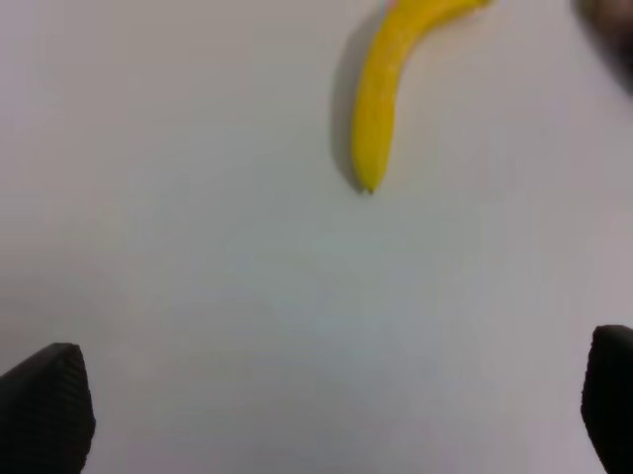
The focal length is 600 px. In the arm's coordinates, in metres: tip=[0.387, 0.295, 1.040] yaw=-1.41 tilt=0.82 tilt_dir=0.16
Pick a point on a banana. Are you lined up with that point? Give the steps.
Banana: at (409, 19)
Going straight down, the gripper lands at: (327, 459)
Offset right in the picture ≈ 0.066 m
Offset up in the picture ≈ 0.284 m
Picture right, in the arm's axes = (cos(yaw), sin(yaw)) = (cos(-1.41), sin(-1.41)) = (0.160, -0.987)
Picture up, in the arm's axes = (-sin(yaw), cos(yaw)) = (0.987, 0.160)
Move = offset right · picture right + offset up · picture up = 0.066 · (0.160, -0.987) + 0.284 · (0.987, 0.160) = (0.291, -0.020) m
New position = tip + move = (0.387, 0.295) + (0.291, -0.020) = (0.678, 0.275) m
Length of the move = √(0.291² + (-0.020)²) = 0.292 m
Lined up (within 0.02 m)? 0.292 ≥ 0.02, so no
